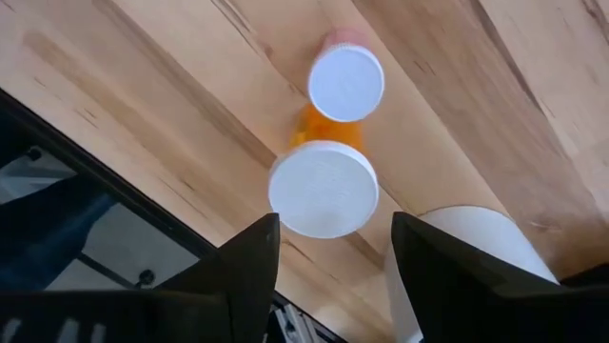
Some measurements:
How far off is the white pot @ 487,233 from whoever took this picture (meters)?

0.189 m

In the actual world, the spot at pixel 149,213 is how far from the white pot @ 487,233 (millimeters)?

230 mm

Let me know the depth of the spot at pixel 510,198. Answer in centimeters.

19.6 cm

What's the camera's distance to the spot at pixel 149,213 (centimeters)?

22.5 cm

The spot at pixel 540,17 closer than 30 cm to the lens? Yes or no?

Yes

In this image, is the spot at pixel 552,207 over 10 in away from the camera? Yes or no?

No

